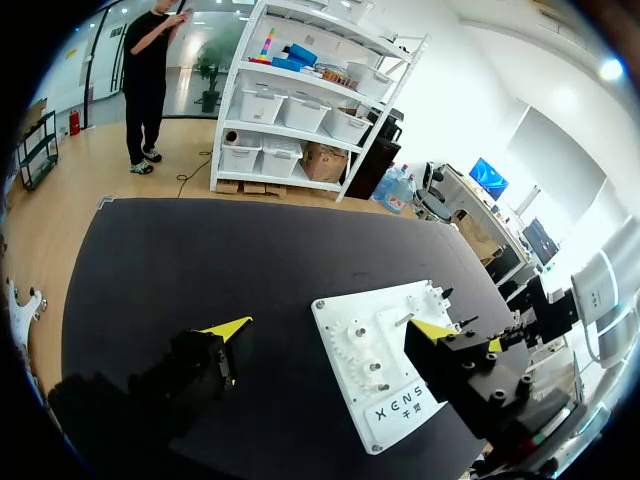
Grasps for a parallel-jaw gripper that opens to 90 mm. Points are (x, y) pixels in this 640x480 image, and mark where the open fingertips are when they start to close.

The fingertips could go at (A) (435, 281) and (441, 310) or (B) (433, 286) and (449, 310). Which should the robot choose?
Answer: B

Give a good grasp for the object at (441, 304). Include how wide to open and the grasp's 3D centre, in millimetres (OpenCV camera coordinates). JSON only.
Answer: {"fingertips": [[432, 285], [447, 310]], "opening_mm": 67, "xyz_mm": [243, 118, 407]}

